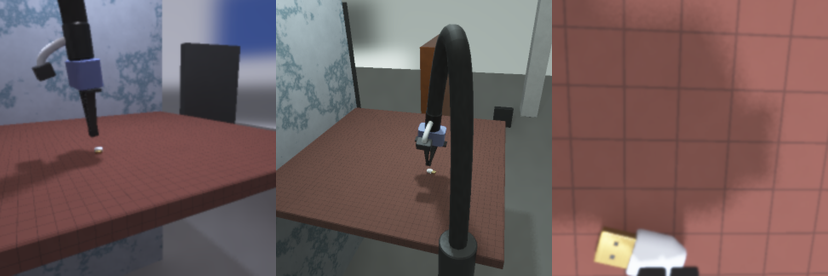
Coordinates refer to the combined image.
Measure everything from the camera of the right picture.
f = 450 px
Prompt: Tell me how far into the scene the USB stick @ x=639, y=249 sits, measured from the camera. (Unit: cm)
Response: 15.2 cm

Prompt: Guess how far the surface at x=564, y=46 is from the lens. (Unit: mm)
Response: 141 mm

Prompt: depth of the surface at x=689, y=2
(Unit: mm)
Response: 140 mm

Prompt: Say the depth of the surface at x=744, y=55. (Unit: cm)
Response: 14.6 cm

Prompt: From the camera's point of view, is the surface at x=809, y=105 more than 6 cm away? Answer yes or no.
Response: Yes

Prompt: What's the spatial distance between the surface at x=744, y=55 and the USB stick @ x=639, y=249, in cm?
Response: 7.3 cm

